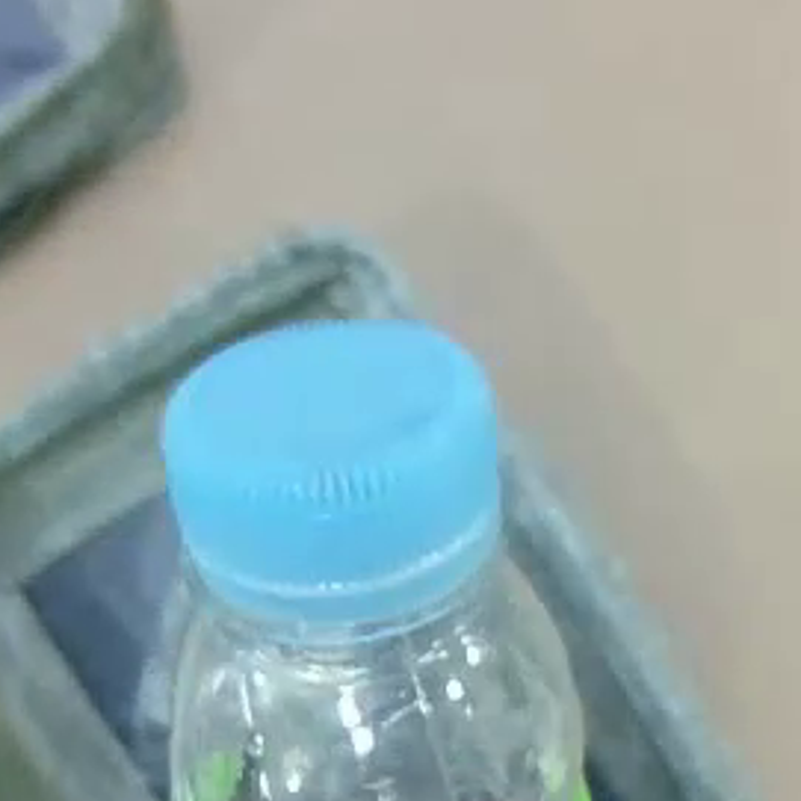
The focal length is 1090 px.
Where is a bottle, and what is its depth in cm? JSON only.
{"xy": [376, 752], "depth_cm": 10.2}
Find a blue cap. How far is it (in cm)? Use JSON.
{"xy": [329, 447], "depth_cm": 9.1}
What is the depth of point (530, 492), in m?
0.341
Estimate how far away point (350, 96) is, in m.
0.412
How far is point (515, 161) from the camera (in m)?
0.405
